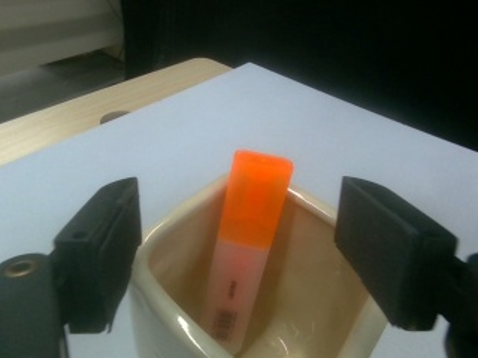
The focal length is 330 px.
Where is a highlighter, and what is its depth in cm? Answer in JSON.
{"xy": [262, 172], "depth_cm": 12.8}
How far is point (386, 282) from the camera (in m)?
0.077
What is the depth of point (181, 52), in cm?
124.0
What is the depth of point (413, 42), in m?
0.590
